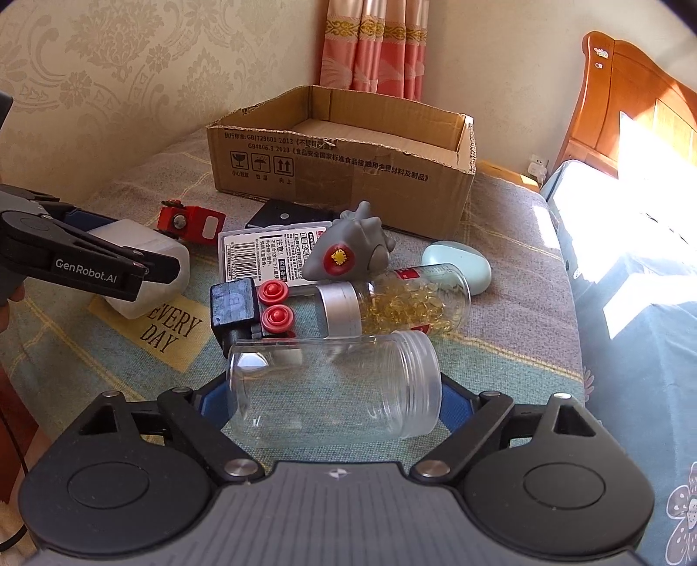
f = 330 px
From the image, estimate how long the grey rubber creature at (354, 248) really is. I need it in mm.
~57 millimetres.
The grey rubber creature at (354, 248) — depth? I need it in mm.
~188 millimetres.
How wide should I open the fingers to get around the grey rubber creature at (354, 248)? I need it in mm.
~39 millimetres.
